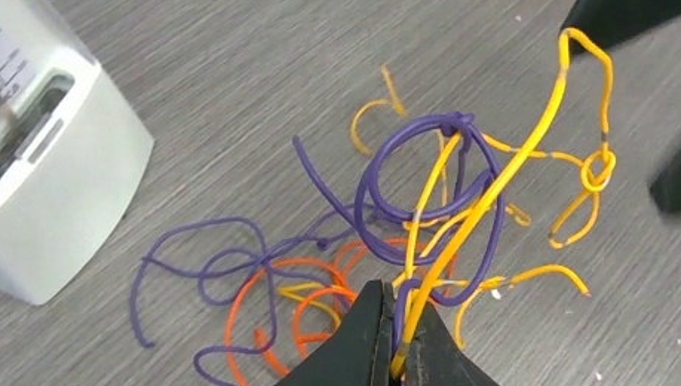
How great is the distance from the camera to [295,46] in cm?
35.4

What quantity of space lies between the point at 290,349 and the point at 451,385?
20.6 centimetres

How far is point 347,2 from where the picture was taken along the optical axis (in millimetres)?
371

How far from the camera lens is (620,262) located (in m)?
0.32

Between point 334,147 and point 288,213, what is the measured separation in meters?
0.04

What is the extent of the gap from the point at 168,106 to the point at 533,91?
0.20 metres

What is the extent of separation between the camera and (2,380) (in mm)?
270

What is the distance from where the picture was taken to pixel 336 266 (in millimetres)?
302

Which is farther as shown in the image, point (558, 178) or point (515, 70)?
point (515, 70)

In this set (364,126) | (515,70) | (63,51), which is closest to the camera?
(63,51)

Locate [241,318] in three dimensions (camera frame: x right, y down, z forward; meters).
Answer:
(-0.043, 0.056, 0.288)

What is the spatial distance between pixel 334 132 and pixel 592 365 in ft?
0.56

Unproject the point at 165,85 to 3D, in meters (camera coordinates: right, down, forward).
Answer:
(-0.086, -0.053, 0.336)

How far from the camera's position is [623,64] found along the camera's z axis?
371 mm

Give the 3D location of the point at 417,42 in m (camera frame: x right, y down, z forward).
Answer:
(0.044, -0.084, 0.363)

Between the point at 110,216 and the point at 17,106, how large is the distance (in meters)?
0.07

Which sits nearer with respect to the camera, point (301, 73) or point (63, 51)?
point (63, 51)

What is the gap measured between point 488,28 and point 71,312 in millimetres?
264

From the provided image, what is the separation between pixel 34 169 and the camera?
24.2 centimetres

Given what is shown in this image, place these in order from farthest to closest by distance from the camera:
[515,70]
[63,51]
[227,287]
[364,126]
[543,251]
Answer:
[515,70] > [364,126] > [543,251] > [227,287] > [63,51]

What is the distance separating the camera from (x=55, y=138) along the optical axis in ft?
0.81

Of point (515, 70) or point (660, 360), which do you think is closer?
point (660, 360)

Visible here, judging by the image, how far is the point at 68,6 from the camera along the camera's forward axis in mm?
351
